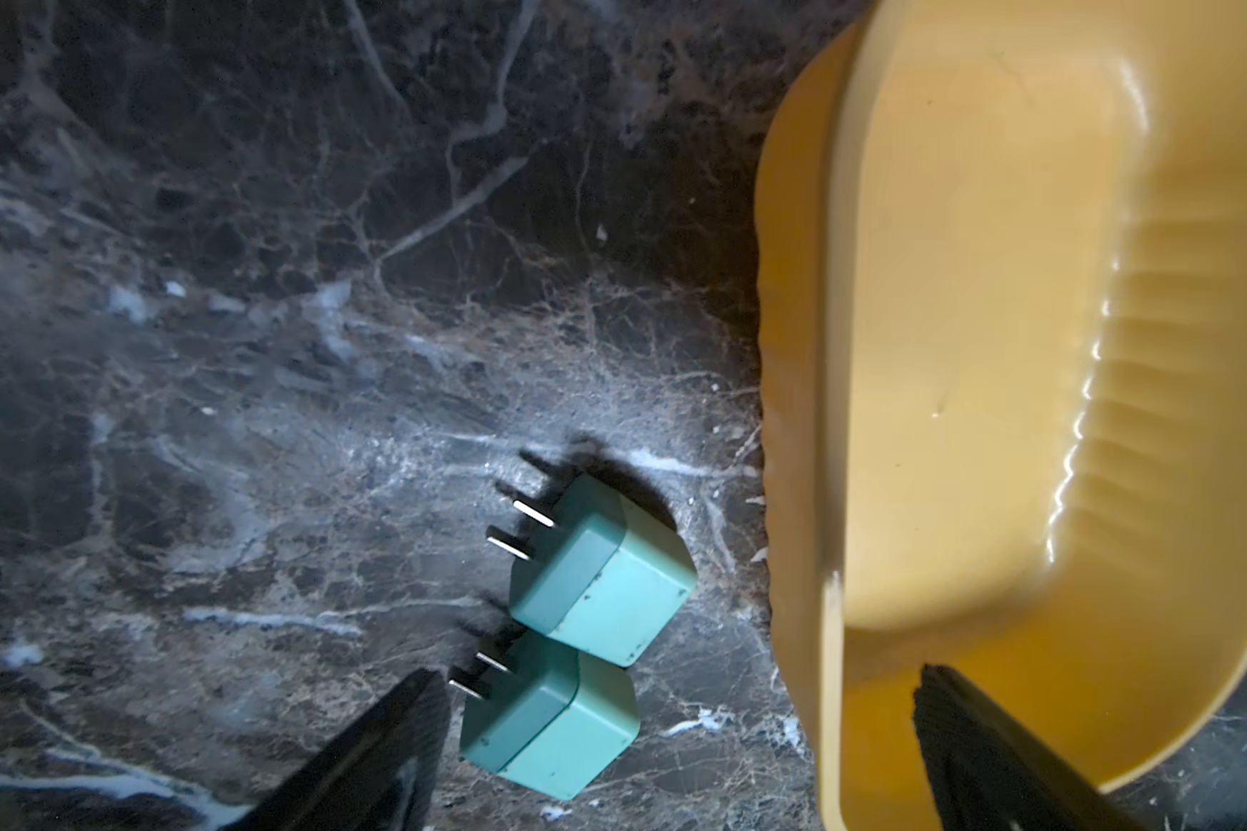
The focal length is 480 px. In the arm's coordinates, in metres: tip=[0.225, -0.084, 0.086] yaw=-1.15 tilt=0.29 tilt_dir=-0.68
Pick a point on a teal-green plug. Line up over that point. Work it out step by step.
Teal-green plug: at (602, 578)
Spot straight below the gripper: (632, 547)
Gap right in the picture ≈ -0.009 m
Gap up in the picture ≈ -0.008 m
Picture right, in the arm's axes = (cos(yaw), sin(yaw)) = (cos(-1.15), sin(-1.15)) = (0.408, -0.913)
Picture up, in the arm's axes = (-sin(yaw), cos(yaw)) = (0.913, 0.408)
Move = gap right * picture right + gap up * picture up = -0.009 * (0.408, -0.913) + (-0.008) * (0.913, 0.408) = (-0.011, 0.005) m
Goal = tip + move = (0.225, -0.084) + (-0.011, 0.005) = (0.214, -0.079) m
Distance to move = sqrt((-0.011)^2 + 0.005^2) = 0.012 m
Lined up to begin with (within 0.02 m)? 0.012 < 0.02, so yes
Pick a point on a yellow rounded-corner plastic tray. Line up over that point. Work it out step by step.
Yellow rounded-corner plastic tray: at (1064, 191)
Spot straight below the gripper: (632, 547)
Gap right in the picture ≈ 0.152 m
Gap up in the picture ≈ 0.093 m
Picture right, in the arm's axes = (cos(yaw), sin(yaw)) = (cos(-1.15), sin(-1.15)) = (0.408, -0.913)
Picture up, in the arm's axes = (-sin(yaw), cos(yaw)) = (0.913, 0.408)
Move = gap right * picture right + gap up * picture up = 0.152 * (0.408, -0.913) + 0.093 * (0.913, 0.408) = (0.147, -0.101) m
Goal = tip + move = (0.225, -0.084) + (0.147, -0.101) = (0.372, -0.185) m
Distance to move = sqrt(0.147^2 + (-0.101)^2) = 0.178 m
Lined up to begin with (within 0.02 m)? 0.178 >= 0.02, so no
